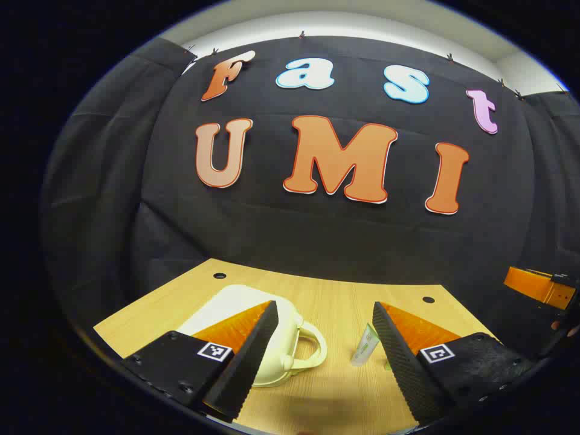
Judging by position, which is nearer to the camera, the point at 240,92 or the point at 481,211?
the point at 481,211

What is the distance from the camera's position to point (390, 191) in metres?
0.609

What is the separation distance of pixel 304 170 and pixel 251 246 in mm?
417

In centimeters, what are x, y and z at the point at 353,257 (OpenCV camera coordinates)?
(24.6, 17.8, 71.2)

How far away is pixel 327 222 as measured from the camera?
2.271 feet

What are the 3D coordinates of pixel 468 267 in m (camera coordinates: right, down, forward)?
(0.687, 0.227, 0.491)

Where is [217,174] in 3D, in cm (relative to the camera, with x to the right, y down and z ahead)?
(-30.5, -19.8, 74.1)

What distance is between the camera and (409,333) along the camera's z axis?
72 millimetres

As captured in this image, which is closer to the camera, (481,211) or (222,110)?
(481,211)

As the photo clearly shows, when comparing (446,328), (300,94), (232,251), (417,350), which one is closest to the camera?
(417,350)

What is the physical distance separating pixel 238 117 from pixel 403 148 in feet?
2.088

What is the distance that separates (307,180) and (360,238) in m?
0.312

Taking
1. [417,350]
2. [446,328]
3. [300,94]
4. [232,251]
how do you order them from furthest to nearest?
[232,251] → [300,94] → [446,328] → [417,350]

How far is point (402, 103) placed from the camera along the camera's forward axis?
0.503 m

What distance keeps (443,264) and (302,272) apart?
23.30 inches

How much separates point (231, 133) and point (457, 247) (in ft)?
3.334

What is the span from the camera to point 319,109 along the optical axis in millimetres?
575

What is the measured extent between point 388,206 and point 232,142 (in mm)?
651

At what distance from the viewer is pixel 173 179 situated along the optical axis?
80.9 cm

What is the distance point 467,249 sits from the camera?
49.0cm

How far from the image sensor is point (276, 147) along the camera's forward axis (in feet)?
2.141

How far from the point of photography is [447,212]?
0.530m

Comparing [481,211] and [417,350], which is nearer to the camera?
[417,350]
